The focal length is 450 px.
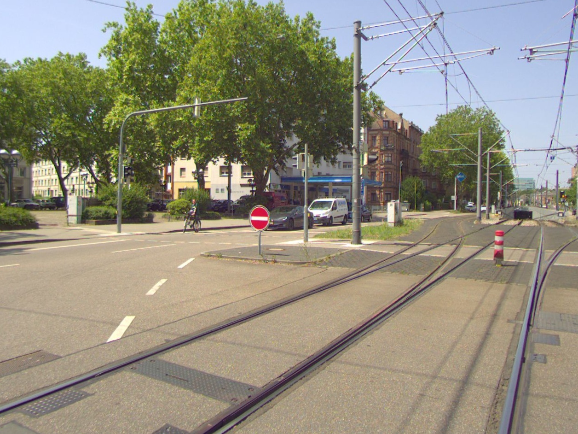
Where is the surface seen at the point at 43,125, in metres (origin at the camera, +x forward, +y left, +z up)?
(58.84, 33.39, 11.90)

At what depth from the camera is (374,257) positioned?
11.5m

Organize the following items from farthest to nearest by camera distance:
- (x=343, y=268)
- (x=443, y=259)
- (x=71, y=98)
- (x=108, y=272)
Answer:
(x=71, y=98) → (x=443, y=259) → (x=343, y=268) → (x=108, y=272)

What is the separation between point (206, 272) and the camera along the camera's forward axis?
8.94 metres

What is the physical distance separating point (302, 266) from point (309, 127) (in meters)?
34.0

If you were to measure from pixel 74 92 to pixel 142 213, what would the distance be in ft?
99.2

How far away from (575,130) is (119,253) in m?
40.1

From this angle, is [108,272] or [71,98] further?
[71,98]

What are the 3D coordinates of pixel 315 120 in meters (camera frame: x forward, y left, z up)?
(44.84, -2.52, 9.17)

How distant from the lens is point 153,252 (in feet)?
40.1

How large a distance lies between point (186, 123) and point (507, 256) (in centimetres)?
3295

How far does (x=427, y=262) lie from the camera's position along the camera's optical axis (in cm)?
1087

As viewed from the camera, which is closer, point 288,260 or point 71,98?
point 288,260

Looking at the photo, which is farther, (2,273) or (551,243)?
(551,243)

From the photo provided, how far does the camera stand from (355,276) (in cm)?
879

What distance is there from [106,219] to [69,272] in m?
18.0

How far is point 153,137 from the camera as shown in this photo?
45.2 metres

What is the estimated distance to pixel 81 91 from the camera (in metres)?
50.7

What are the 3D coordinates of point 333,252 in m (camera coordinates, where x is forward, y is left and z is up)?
(12.30, -1.16, -0.90)

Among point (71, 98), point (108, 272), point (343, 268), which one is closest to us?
point (108, 272)

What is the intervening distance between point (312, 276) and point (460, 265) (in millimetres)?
3840

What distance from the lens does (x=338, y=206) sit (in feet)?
110

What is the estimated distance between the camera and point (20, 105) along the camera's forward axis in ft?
171
